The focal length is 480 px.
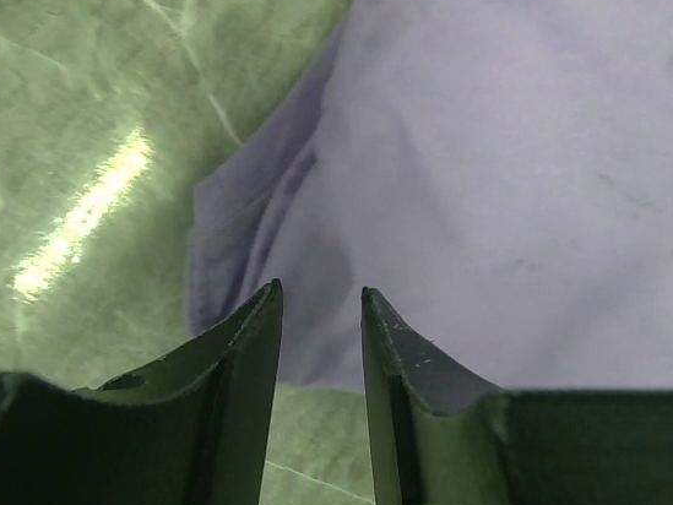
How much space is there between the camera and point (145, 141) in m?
0.164

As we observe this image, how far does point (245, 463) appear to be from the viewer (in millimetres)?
104

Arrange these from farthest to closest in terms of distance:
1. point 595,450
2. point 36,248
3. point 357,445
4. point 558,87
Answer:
1. point 357,445
2. point 558,87
3. point 36,248
4. point 595,450

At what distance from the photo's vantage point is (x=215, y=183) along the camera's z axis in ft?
0.560

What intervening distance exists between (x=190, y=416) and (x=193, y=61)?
13.5 centimetres

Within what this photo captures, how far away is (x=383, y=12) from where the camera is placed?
6.60 inches

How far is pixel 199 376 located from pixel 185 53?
12.5 cm

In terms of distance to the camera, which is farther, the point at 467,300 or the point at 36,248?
the point at 467,300

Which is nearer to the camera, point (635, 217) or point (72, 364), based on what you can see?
point (72, 364)

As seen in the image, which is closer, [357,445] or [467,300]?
[467,300]

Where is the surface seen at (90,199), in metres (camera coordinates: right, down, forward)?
(-0.084, -0.018, 0.163)

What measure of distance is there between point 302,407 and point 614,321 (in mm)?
138

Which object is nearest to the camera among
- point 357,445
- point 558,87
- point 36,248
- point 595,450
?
point 595,450

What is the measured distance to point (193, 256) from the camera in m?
0.175

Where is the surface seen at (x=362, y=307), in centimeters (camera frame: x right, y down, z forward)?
(0.9, 1.9, 17.0)

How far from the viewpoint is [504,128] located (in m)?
0.182

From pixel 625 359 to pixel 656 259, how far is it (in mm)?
45

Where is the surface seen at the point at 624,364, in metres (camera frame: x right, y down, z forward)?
(0.126, 0.049, 0.207)

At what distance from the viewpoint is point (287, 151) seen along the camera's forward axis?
173 mm

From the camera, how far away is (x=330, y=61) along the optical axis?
172 millimetres

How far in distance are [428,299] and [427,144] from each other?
2.35 inches

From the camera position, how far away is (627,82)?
0.190 meters

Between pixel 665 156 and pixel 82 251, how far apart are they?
0.761 ft
